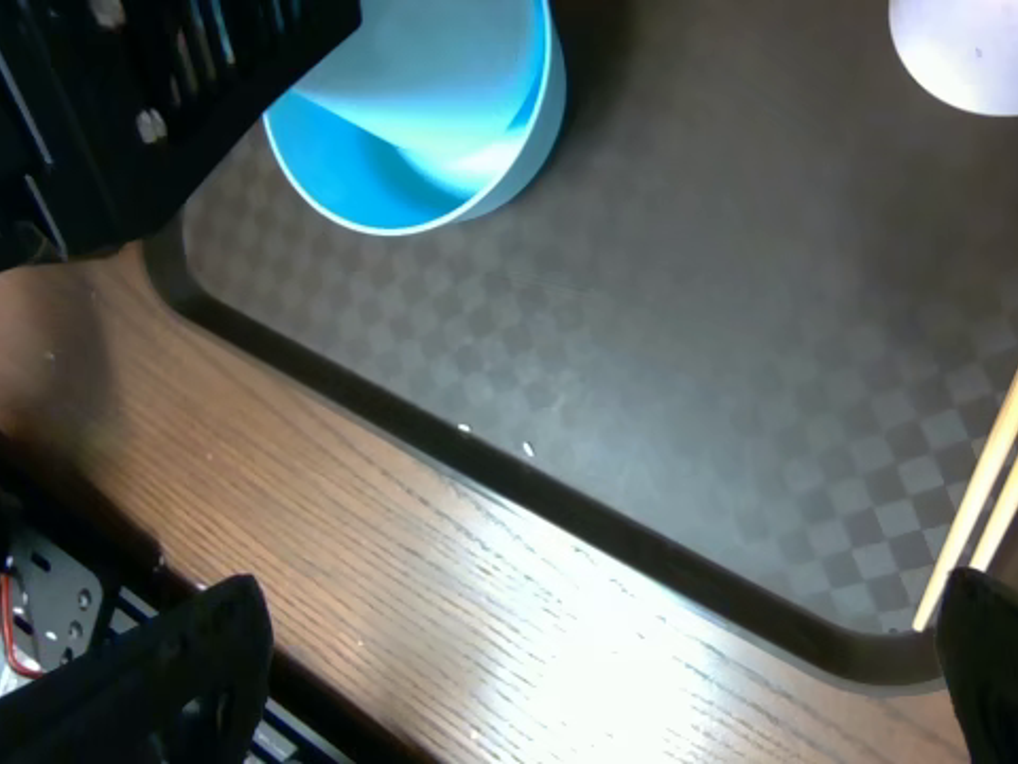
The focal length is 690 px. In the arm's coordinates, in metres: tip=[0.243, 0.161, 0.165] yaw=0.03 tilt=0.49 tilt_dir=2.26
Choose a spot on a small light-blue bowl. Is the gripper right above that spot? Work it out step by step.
Small light-blue bowl: pixel (393, 192)
Spot straight below the gripper: (735, 451)
Offset right in the image ~ -0.131 m
Offset up in the image ~ 0.100 m
Image right, in the arm's axes = (cos(yaw), sin(yaw)) = (cos(0.03), sin(0.03)) = (1.000, 0.030)
Image up, in the arm's axes = (-sin(yaw), cos(yaw)) = (-0.030, 1.000)
Move = offset right * image right + offset up * image up = -0.131 * (1.000, 0.030) + 0.100 * (-0.030, 1.000) = (-0.134, 0.096) m
Target = tip + move = (0.243, 0.161) + (-0.134, 0.096) = (0.109, 0.257) m
Distance to move = sqrt((-0.134)**2 + 0.096**2) = 0.165 m
Lined up (within 0.02 m)? 0.165 >= 0.02, so no
